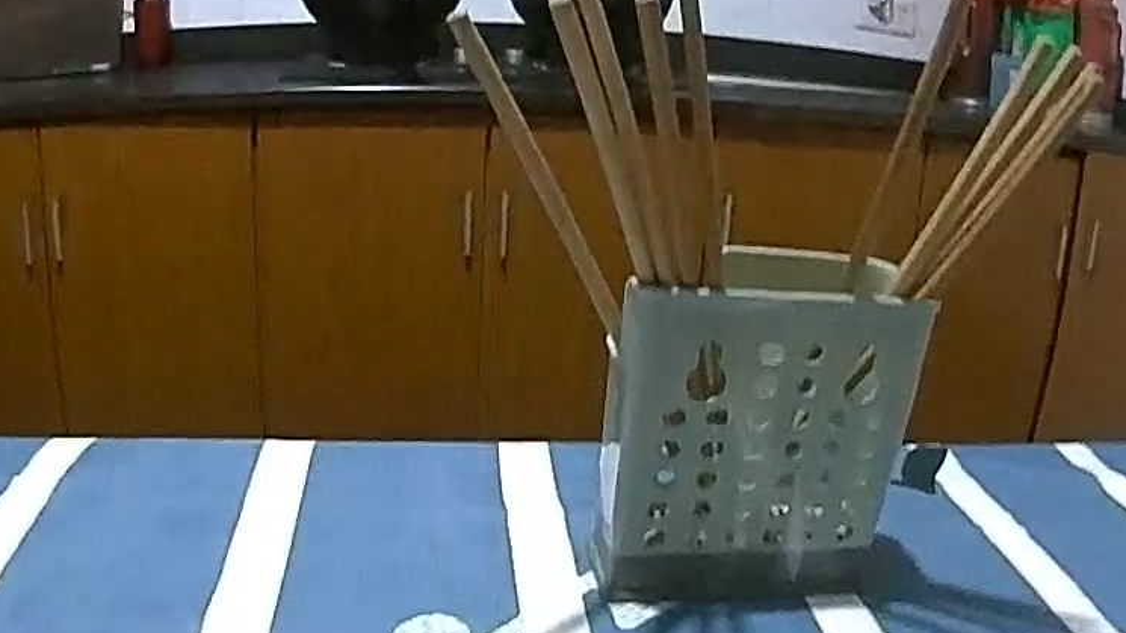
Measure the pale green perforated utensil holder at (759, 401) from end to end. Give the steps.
True span ≈ 16.1 cm
Endpoints: (745, 600), (781, 250)
Apparent span = √((781 - 745)² + (600 - 250)²) = 352 px
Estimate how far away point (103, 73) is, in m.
1.810
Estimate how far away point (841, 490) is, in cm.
38.8
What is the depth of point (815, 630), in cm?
38.1
